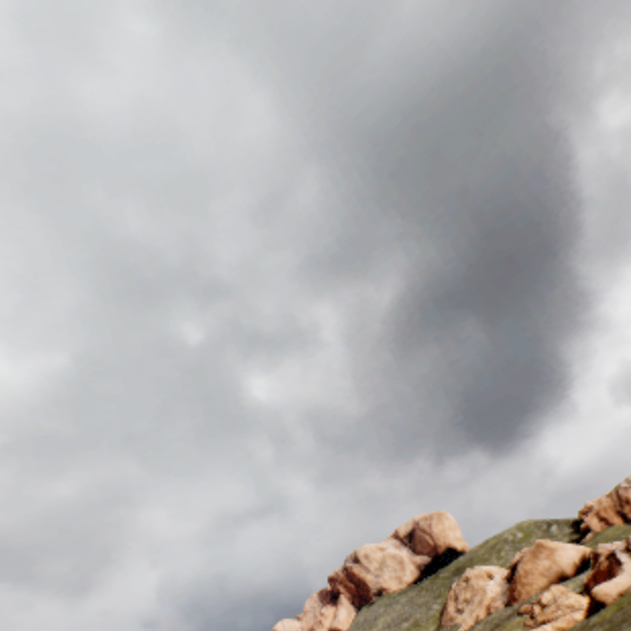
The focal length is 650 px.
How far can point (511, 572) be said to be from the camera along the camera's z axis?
7013 cm

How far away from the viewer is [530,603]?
53.9 metres

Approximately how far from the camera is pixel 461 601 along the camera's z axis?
74.1m

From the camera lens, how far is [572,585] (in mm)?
57700
